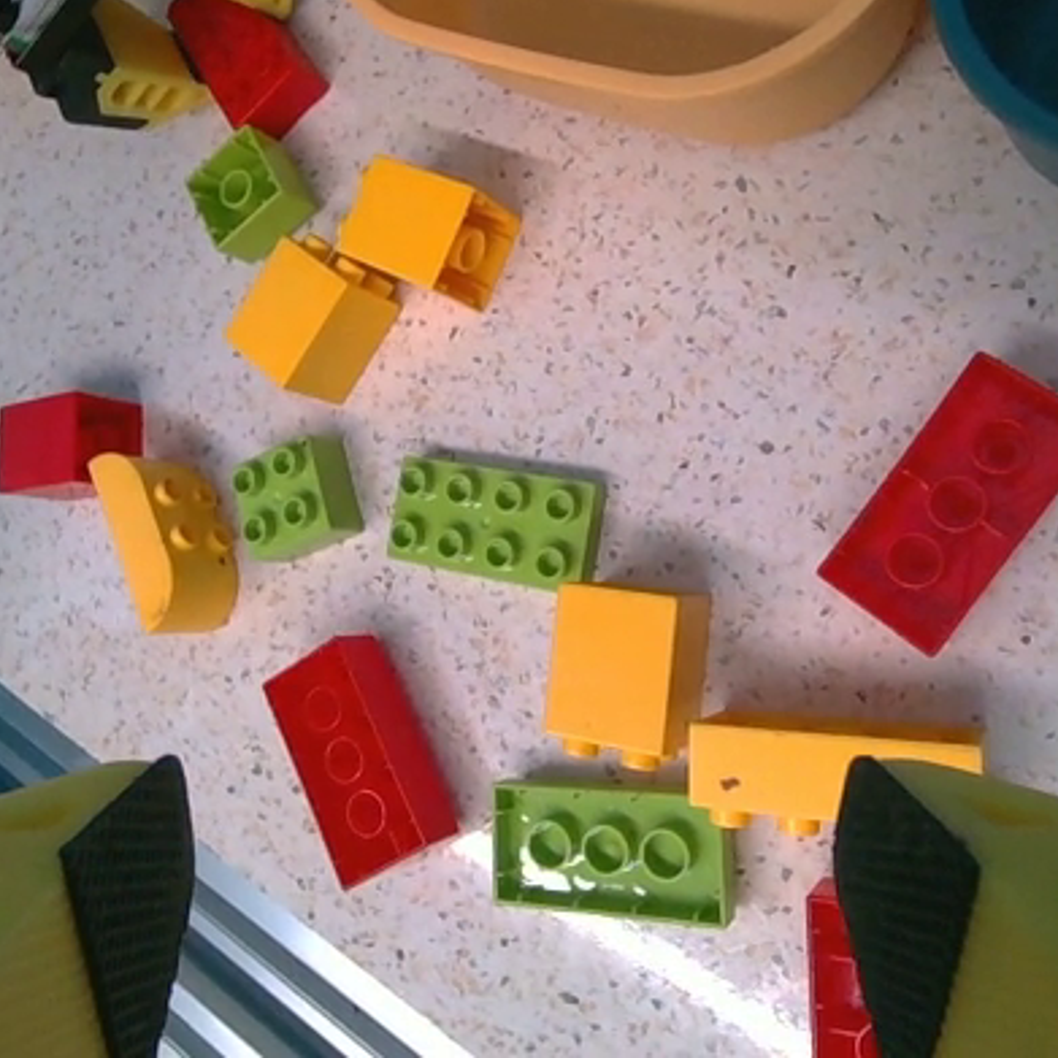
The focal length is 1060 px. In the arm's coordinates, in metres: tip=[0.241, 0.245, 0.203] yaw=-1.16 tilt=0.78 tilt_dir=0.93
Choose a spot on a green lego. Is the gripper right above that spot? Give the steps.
Green lego: pixel (615, 851)
Going straight down, the gripper lands at: (854, 691)
Error right in the picture ≈ -0.063 m
Error up in the picture ≈ -0.041 m
Picture right, in the arm's axes = (cos(yaw), sin(yaw)) = (cos(-1.16), sin(-1.16)) = (0.399, -0.917)
Picture up, in the arm's axes = (-sin(yaw), cos(yaw)) = (0.917, 0.399)
Move = error right * picture right + error up * picture up = -0.063 * (0.399, -0.917) + (-0.041) * (0.917, 0.399) = (-0.063, 0.041) m
New position = tip + move = (0.241, 0.245) + (-0.063, 0.041) = (0.178, 0.286) m
Length of the move = sqrt((-0.063)^2 + 0.041^2) = 0.075 m
Lined up (within 0.02 m)? 0.075 >= 0.02, so no
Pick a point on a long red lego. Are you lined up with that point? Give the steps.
Long red lego: pixel (358, 753)
Going straight down, the gripper lands at: (854, 691)
Error right in the picture ≈ -0.133 m
Error up in the picture ≈ -0.017 m
Picture right, in the arm's axes = (cos(yaw), sin(yaw)) = (cos(-1.16), sin(-1.16)) = (0.399, -0.917)
Picture up, in the arm's axes = (-sin(yaw), cos(yaw)) = (0.917, 0.399)
Move = error right * picture right + error up * picture up = -0.133 * (0.399, -0.917) + (-0.017) * (0.917, 0.399) = (-0.069, 0.115) m
New position = tip + move = (0.241, 0.245) + (-0.069, 0.115) = (0.172, 0.360) m
Length of the move = sqrt((-0.069)^2 + 0.115^2) = 0.134 m
Lined up (within 0.02 m)? 0.134 >= 0.02, so no
